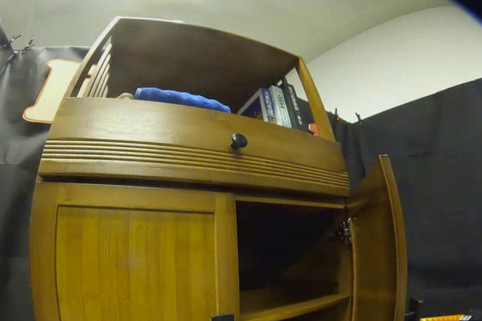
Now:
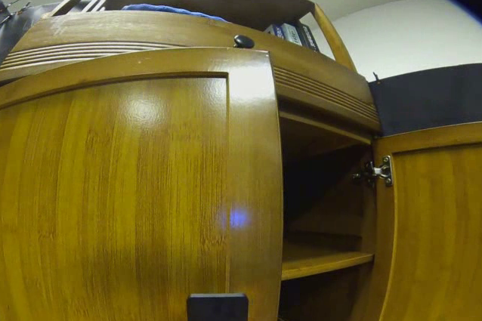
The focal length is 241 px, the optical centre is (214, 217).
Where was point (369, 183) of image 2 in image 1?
[342, 240]
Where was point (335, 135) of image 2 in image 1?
[310, 206]
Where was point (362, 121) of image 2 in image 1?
[332, 192]
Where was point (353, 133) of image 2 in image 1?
[325, 202]
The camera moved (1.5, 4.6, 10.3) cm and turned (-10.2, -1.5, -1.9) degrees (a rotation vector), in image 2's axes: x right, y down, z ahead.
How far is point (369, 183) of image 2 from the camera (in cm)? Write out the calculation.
Match in image 1: (342, 240)
Lens distortion: too large to triangulate
Depth by eye ≈ 34.0 cm
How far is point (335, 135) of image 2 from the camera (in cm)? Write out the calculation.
Match in image 1: (310, 206)
Lens distortion: too large to triangulate
Depth by eye ≈ 30.5 cm
